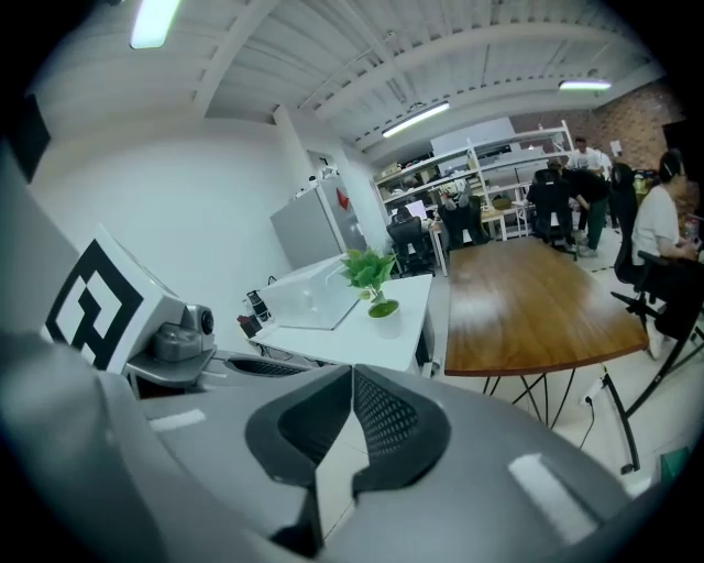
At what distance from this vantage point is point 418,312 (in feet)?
1.825

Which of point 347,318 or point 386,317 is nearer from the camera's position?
point 386,317

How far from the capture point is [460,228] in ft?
5.648

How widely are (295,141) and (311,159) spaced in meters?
0.271

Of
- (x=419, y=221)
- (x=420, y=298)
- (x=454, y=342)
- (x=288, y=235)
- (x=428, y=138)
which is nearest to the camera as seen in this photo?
(x=454, y=342)

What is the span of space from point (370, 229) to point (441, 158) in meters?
1.990

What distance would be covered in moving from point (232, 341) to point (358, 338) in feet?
2.891

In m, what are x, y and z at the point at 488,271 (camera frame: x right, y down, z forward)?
(0.619, -0.043, 0.636)

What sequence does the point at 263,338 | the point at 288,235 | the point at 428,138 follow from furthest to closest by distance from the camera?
the point at 428,138
the point at 288,235
the point at 263,338

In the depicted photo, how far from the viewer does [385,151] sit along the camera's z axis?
9.749 ft

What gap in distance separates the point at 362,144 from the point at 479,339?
13.036ft

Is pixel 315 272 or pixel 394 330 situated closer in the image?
pixel 394 330

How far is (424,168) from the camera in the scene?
277.9 centimetres

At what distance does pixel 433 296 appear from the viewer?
1889 millimetres

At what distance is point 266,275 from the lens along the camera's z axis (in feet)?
3.872

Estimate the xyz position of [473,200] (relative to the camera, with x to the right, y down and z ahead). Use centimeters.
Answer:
(133.6, -89.0, 150.8)

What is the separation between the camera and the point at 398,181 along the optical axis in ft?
10.339

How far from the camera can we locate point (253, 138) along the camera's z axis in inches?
43.15

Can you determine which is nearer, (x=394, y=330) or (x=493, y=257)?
(x=394, y=330)

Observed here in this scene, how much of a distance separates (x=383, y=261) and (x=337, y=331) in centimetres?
36.2

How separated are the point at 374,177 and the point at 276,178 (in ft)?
7.334

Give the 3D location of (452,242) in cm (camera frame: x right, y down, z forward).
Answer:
(125.2, -48.1, 188.9)

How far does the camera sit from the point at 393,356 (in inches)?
16.63
